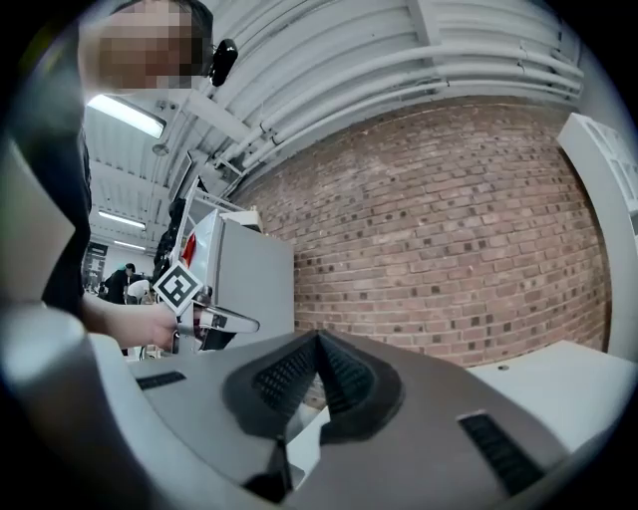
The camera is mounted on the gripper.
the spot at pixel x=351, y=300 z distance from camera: 32.0 in
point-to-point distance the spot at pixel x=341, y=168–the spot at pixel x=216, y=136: 63.2 in
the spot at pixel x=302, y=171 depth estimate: 48.7 in
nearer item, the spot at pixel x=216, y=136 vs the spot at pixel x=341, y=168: the spot at pixel x=341, y=168
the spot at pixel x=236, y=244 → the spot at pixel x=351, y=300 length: 26.0 in
